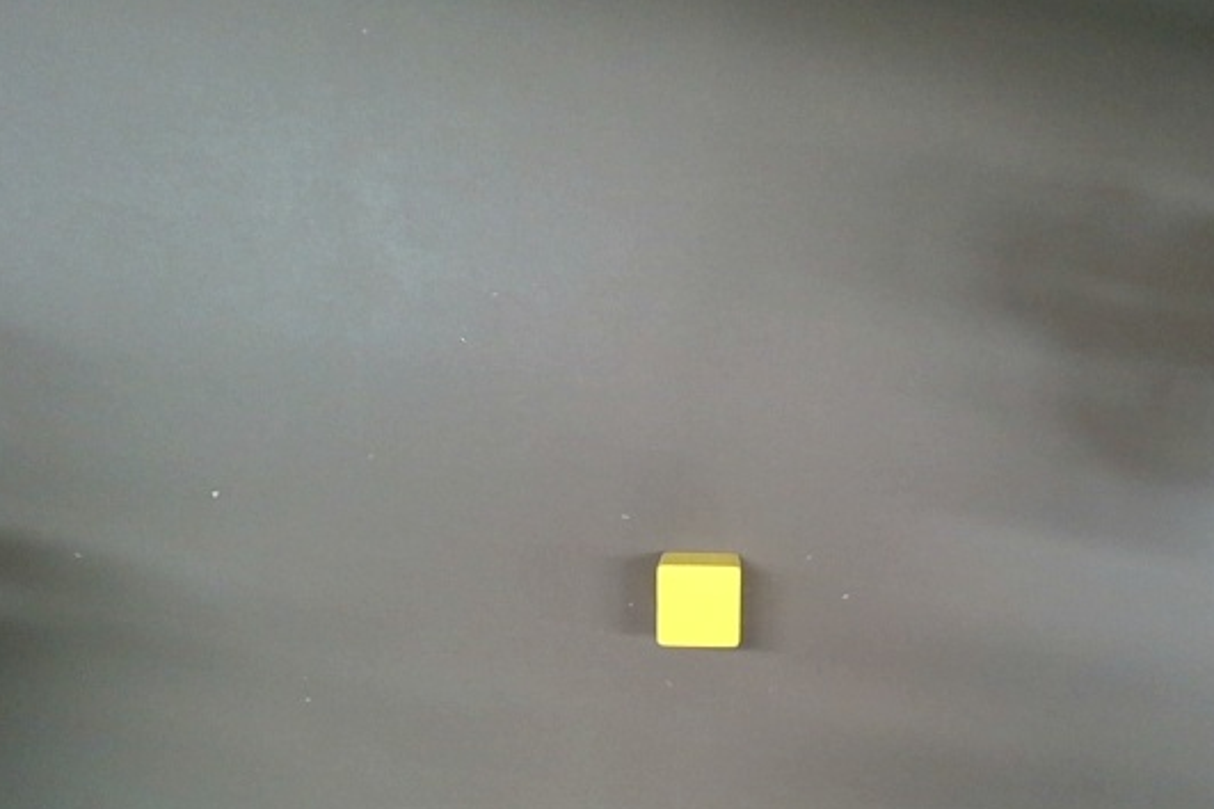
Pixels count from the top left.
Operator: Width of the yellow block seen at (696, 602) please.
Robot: roughly 5.3 centimeters
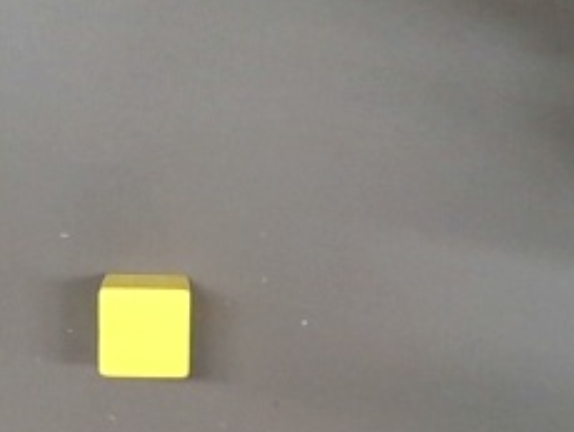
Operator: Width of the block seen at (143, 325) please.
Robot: roughly 5.3 centimeters
